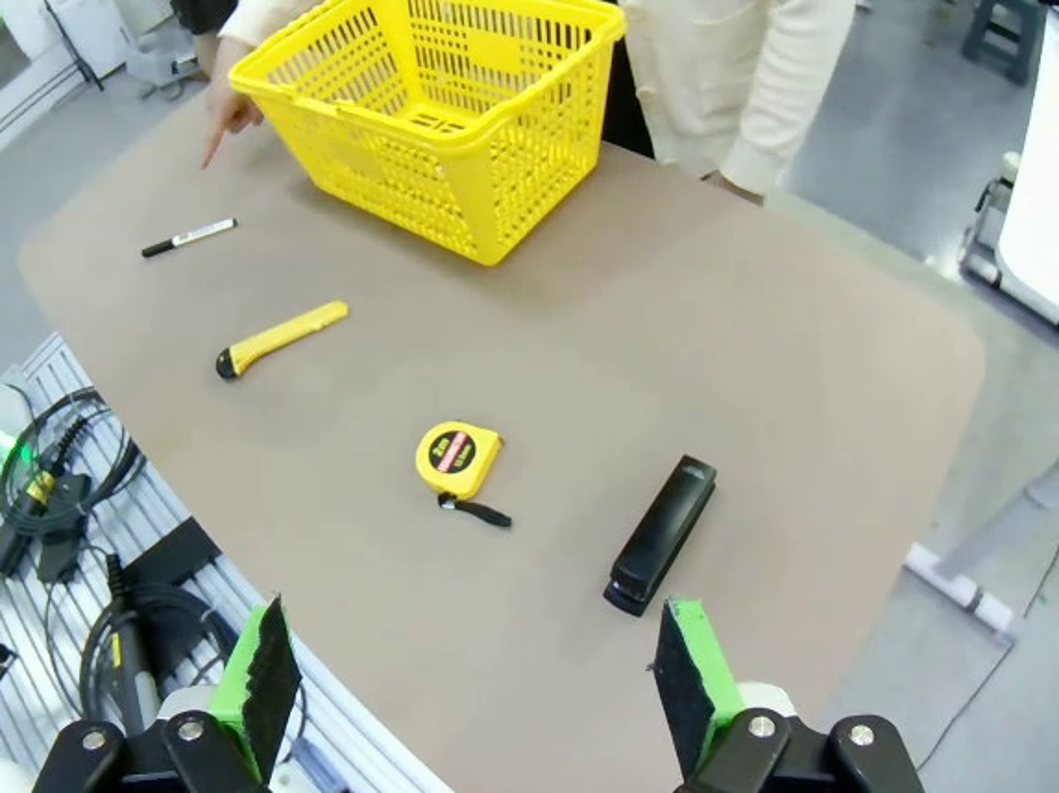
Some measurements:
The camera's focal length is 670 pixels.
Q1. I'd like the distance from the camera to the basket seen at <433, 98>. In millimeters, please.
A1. 795 mm.

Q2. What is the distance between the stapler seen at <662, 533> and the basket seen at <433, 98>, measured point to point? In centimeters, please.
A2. 62.2 cm.

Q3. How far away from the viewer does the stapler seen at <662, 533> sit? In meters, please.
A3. 0.443 m.

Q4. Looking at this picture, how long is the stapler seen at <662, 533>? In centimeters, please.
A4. 12.0 cm.

